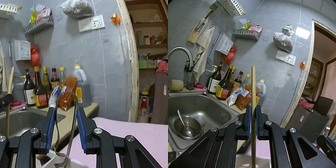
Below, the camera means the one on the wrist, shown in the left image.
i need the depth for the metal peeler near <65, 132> 38.5 cm
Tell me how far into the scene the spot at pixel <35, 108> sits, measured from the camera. 65.6 cm
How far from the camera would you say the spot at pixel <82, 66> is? 69.9 cm
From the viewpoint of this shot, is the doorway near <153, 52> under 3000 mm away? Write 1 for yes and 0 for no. 1
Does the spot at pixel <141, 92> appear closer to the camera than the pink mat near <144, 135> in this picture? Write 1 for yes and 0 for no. 0
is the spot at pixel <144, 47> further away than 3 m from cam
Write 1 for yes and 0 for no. 0
